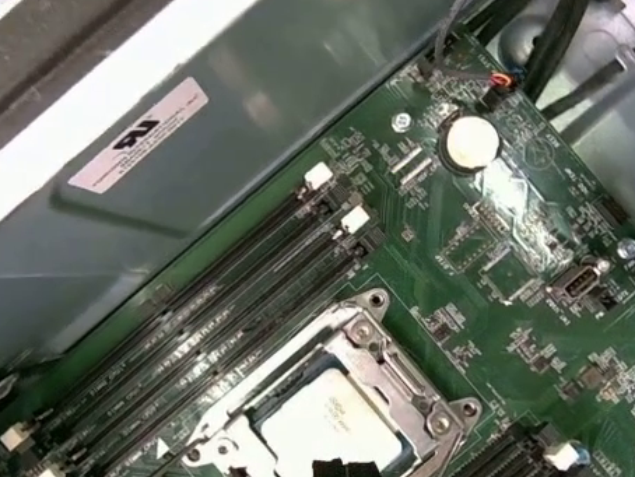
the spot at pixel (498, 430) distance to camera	213 mm
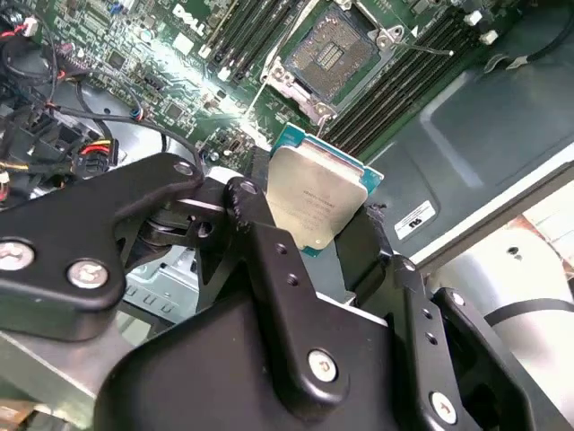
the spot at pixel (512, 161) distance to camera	204 mm
